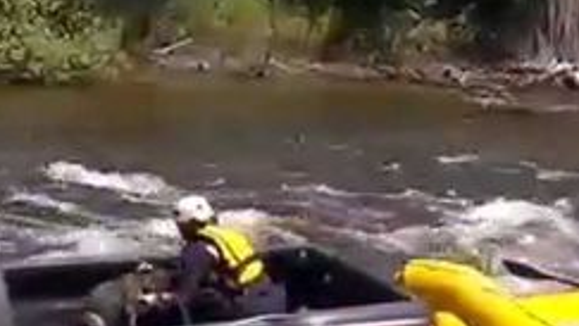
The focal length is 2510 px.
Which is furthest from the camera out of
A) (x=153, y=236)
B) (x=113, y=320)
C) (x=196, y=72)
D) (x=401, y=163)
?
(x=196, y=72)

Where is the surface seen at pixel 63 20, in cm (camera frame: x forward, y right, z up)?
(3041, -273, 172)

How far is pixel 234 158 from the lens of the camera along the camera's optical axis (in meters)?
24.6

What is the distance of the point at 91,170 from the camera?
23560mm

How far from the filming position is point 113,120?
27.0m

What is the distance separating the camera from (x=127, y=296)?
1399 centimetres

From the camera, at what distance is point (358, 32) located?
3233 centimetres

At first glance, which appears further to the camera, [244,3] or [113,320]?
[244,3]

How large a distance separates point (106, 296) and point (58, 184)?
346 inches

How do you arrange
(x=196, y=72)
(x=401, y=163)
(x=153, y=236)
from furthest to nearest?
(x=196, y=72) > (x=401, y=163) > (x=153, y=236)

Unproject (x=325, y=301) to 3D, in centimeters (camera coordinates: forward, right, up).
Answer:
(1465, 21, -81)

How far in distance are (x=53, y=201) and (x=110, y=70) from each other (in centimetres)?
816

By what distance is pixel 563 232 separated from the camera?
70.0 feet

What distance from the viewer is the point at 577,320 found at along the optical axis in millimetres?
16083

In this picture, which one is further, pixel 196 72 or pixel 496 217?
pixel 196 72

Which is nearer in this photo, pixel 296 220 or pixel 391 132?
pixel 296 220

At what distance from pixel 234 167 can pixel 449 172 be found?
2.08m

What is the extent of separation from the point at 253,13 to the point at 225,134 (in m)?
6.35

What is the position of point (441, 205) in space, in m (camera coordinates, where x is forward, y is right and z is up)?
(22.37, 1.36, -0.38)

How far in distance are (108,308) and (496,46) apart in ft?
62.8

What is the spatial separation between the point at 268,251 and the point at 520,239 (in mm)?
6373

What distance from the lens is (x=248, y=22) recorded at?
3221cm

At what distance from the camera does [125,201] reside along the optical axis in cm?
2211
